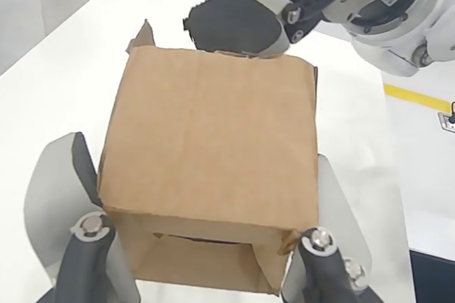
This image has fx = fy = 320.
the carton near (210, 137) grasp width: 7.2 cm
